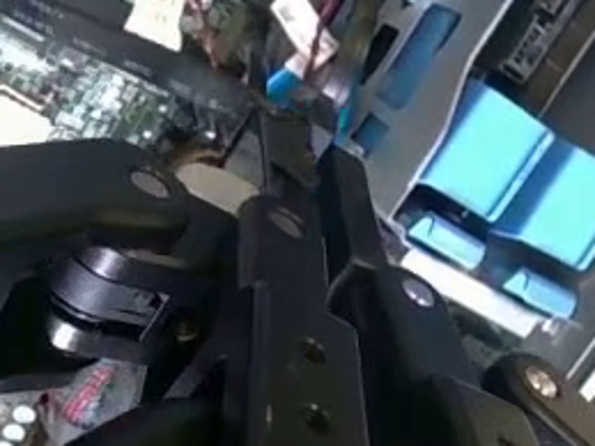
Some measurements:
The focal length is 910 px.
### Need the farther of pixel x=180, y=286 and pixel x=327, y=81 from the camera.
pixel x=327, y=81

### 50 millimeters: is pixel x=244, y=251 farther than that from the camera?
Yes

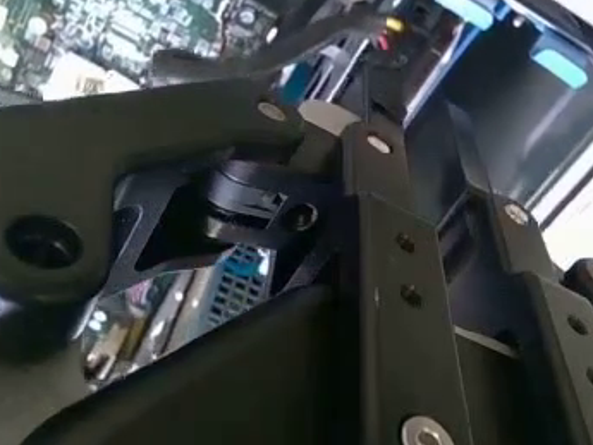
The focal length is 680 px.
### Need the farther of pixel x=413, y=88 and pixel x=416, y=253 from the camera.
pixel x=413, y=88

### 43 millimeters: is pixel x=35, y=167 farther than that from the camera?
Yes

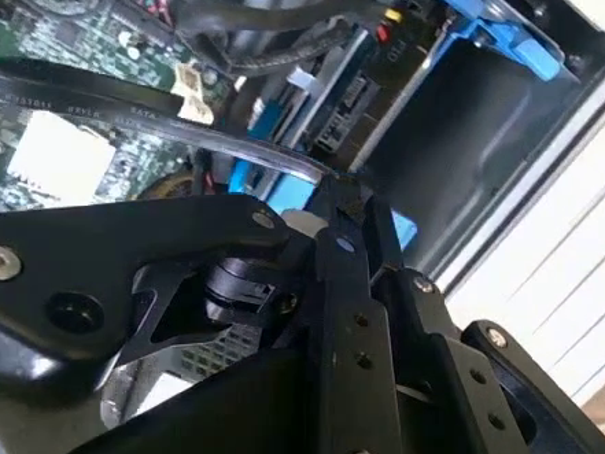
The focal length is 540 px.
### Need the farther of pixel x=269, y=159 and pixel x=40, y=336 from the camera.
pixel x=269, y=159

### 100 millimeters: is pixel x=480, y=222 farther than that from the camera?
Yes

